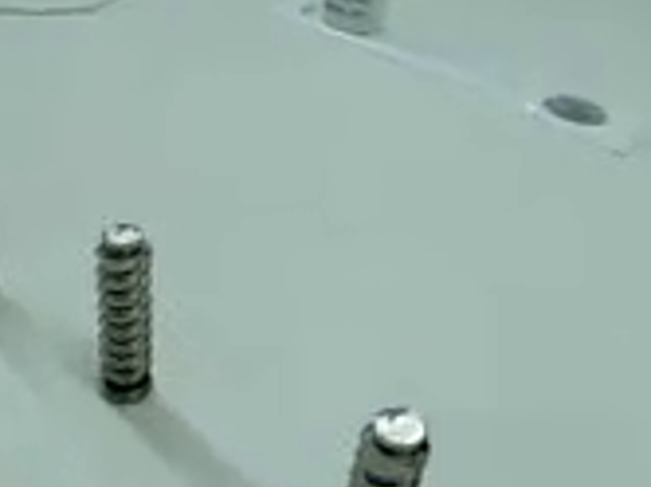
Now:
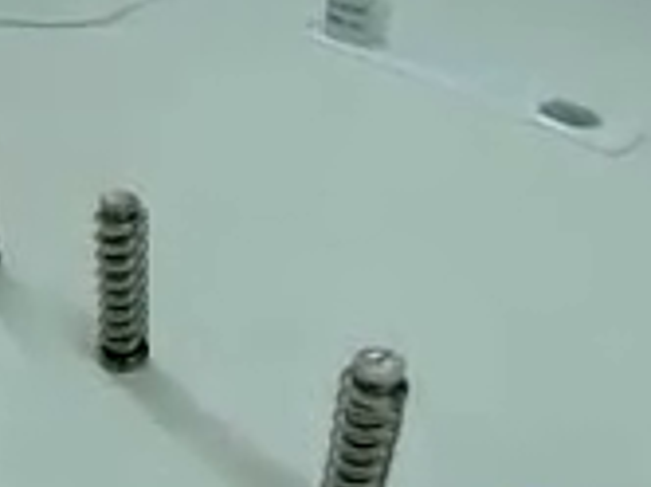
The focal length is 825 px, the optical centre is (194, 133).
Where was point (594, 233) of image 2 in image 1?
[603, 242]
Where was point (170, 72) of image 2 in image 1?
[164, 63]
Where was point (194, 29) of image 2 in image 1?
[187, 15]
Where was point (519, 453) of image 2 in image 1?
out of view
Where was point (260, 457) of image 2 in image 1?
out of view
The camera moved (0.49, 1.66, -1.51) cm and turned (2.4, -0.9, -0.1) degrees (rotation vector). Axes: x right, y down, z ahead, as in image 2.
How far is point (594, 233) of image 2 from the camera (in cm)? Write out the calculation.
Match in image 1: (603, 242)
Lens distortion: too large to triangulate
Depth ≈ 33.7 cm
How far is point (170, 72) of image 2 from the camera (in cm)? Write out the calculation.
Match in image 1: (164, 63)
Lens distortion: small
Corrected for the turn = (164, 63) rotated by (-2.4, 0.9, 0.1) degrees = (177, 98)
Shift in y = 98 − 72 = 26 px
Pixels from centre = 98 − 133 = -35 px
Depth = (focal length × move down − pixels from centre × move ahead) / shift = (825 × 1.66 − (-35) × (-1.51)) / 26 = (1369.5 − 52.85) / 26 = 1316.65 / 26 = 50.6 cm
